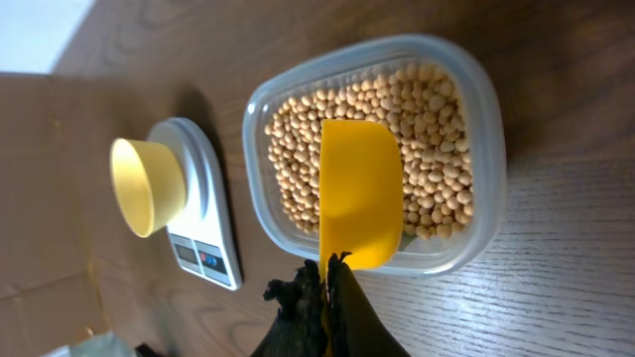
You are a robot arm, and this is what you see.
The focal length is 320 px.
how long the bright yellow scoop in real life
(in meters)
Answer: about 0.054 m
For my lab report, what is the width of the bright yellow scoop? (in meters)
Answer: about 0.030 m
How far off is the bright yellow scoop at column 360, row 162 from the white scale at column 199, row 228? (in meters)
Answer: about 0.343 m
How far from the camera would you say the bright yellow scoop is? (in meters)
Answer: about 0.114 m
